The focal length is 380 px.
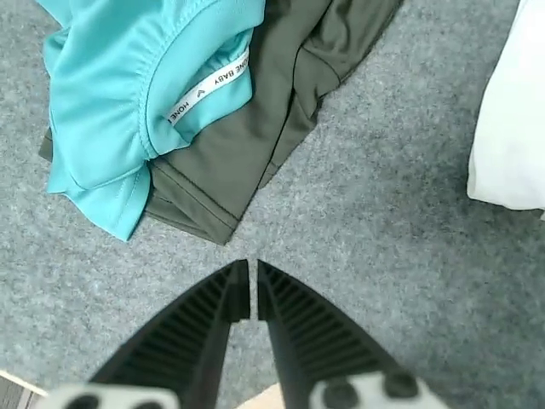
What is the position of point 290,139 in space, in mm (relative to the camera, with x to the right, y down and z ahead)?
(12, -42, 241)

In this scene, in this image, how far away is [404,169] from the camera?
238 mm

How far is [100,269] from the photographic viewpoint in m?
0.262

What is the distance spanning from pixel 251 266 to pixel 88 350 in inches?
5.02

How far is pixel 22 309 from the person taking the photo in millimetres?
269

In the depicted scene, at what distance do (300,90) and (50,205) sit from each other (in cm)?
18.6

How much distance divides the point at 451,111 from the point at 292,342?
19.7 centimetres

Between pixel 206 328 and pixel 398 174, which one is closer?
pixel 206 328

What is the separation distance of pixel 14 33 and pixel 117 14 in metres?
0.130

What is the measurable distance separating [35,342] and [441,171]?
29.4 cm

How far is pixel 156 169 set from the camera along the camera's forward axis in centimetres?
25.0

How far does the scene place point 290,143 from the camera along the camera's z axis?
0.792ft

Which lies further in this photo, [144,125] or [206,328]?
[144,125]

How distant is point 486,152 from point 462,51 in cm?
6.3

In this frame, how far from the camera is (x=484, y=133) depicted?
0.227 meters

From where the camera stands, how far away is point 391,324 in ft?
0.781

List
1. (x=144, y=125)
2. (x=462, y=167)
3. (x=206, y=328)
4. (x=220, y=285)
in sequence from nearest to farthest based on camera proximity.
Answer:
(x=206, y=328)
(x=220, y=285)
(x=144, y=125)
(x=462, y=167)

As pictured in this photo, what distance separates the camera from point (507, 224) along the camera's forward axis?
23.2 cm

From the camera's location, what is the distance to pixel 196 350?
89 mm

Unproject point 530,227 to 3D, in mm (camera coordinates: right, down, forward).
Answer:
(155, 13, 231)

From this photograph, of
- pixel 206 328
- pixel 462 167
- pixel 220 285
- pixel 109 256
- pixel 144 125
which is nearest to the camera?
pixel 206 328

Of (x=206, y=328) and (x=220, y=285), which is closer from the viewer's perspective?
(x=206, y=328)

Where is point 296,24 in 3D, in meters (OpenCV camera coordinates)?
(0.015, -0.106, 0.225)
